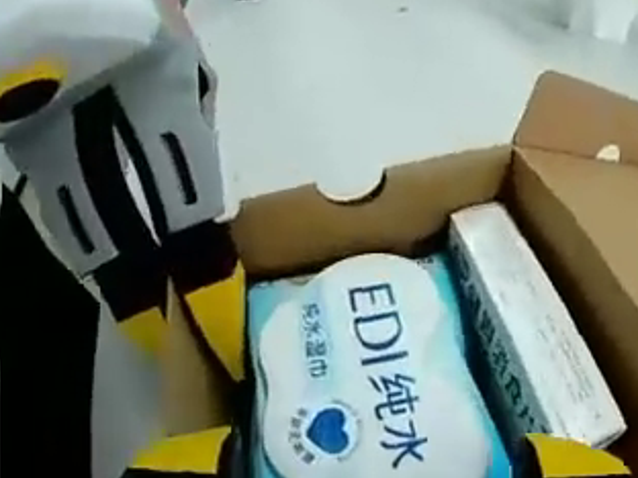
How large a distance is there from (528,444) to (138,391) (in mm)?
207

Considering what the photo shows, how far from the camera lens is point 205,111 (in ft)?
0.493

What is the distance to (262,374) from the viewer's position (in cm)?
15.5

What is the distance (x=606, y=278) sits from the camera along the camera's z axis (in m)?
0.132

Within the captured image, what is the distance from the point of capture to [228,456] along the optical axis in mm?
93

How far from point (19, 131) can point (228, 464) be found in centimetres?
13.3

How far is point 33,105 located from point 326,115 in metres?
0.320

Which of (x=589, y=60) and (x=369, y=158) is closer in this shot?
(x=369, y=158)

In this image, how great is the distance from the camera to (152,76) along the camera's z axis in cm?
13.5

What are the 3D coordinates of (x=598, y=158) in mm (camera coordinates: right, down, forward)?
(151, -45, 198)

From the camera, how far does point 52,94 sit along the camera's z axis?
0.098 m

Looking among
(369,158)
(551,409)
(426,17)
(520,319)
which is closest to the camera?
(551,409)

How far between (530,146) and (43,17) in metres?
0.198

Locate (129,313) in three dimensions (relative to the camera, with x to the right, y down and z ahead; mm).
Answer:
(-74, 28, 154)

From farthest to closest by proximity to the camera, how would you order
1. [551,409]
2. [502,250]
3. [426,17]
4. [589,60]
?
[426,17] > [589,60] > [502,250] > [551,409]

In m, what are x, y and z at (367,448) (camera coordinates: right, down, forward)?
(0.014, 0.068, 0.127)

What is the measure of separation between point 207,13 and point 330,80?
444 millimetres

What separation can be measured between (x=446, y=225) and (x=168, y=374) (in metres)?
0.139

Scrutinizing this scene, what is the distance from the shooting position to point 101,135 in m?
0.149

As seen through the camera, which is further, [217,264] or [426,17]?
[426,17]

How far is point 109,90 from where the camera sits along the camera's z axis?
5.28 inches

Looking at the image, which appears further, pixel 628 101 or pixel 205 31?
pixel 205 31

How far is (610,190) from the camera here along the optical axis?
173mm
